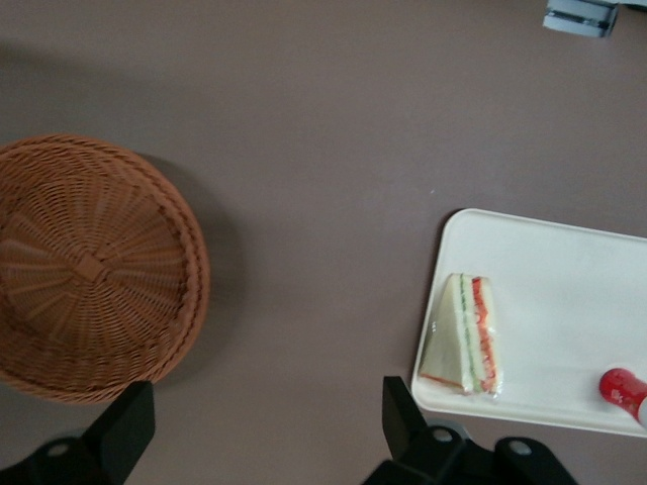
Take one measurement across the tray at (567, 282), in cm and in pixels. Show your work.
True size ≈ 26.6 cm
Edges: (527, 421), (551, 224)
Apparent size = √((551 − 527)² + (421 − 224)²) = 198 px
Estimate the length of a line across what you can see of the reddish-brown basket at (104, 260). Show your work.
True size ≈ 28.2 cm
Edges: (104, 142), (104, 400)
Apparent size = 400 − 142 = 258 px
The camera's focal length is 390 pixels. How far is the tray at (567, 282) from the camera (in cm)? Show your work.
Depth = focal length × true size ÷ apparent size = 390 × 26.6 ÷ 198 = 52.4 cm
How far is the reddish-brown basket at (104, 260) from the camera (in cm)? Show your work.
Depth = focal length × true size ÷ apparent size = 390 × 28.2 ÷ 258 = 42.6 cm
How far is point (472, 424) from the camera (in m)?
0.52
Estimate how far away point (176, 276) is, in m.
0.46
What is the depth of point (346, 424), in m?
0.52
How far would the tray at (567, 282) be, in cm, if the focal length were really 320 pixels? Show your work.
Depth = focal length × true size ÷ apparent size = 320 × 26.6 ÷ 198 = 43.0 cm
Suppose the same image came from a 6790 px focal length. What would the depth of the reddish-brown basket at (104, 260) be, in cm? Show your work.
Depth = focal length × true size ÷ apparent size = 6790 × 28.2 ÷ 258 = 742.2 cm
